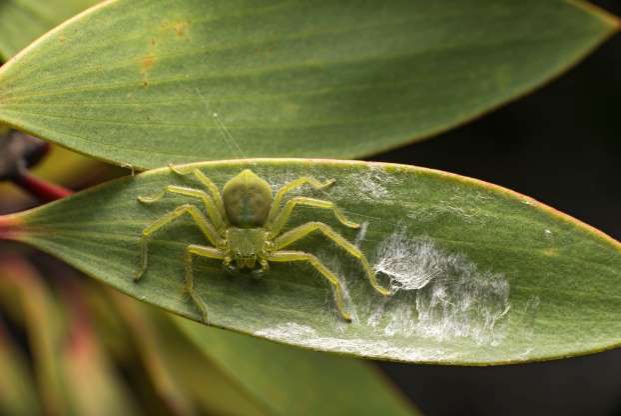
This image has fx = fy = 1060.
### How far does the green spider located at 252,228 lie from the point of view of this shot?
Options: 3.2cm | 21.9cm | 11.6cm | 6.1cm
11.6cm

